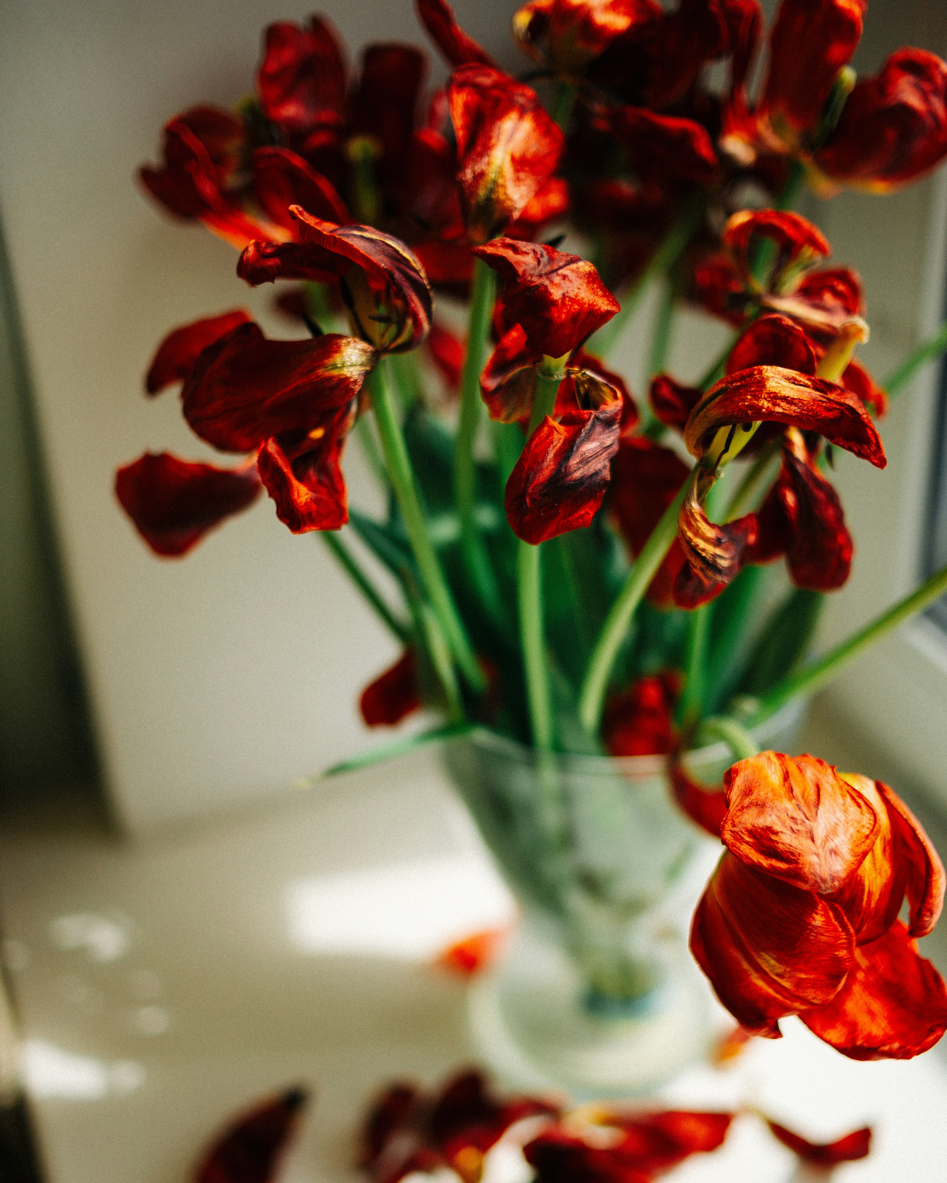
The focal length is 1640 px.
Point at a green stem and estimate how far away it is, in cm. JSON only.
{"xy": [534, 605], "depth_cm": 64.1}
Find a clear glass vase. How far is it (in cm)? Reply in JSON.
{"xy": [590, 912], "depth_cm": 77.8}
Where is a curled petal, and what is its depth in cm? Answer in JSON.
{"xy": [786, 408], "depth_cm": 54.1}
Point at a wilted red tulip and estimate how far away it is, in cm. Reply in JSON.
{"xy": [500, 147], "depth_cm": 58.6}
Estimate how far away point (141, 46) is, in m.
0.77
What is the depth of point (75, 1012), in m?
0.88
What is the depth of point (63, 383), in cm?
83.5
